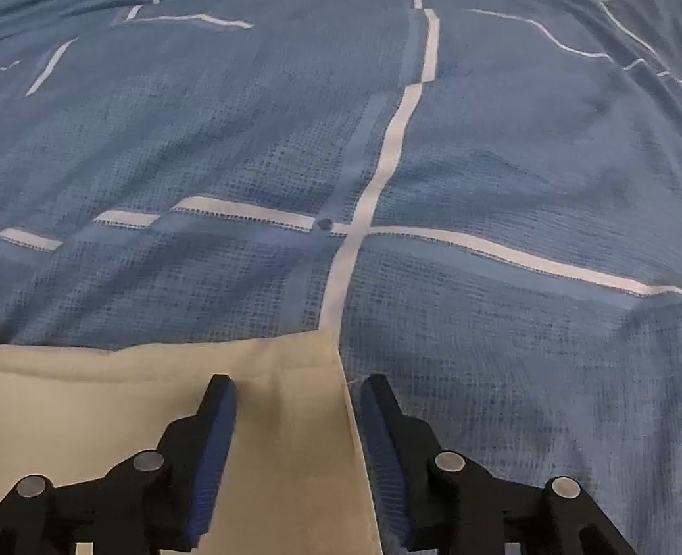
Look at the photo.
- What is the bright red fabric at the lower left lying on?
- It's cream, not red, and lies on blue striped cloth.
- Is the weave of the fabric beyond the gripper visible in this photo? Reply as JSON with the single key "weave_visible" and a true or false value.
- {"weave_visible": true}
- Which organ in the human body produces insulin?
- The pancreas
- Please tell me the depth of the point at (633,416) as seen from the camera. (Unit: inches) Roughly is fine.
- That's 5 inches.
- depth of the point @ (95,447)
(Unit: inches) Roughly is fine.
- 4 inches, roughly.
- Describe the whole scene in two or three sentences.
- A blue cloth with white stripes is spread out across most of the view, with some wrinkles in it. A piece of cream fabric lies on top of it at the lower left. The two dark fingers of a gripper reach in from the bottom, one of them over the cream fabric.
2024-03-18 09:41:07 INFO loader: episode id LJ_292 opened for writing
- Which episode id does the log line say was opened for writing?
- The log line says episode LJ_292 was opened for writing.
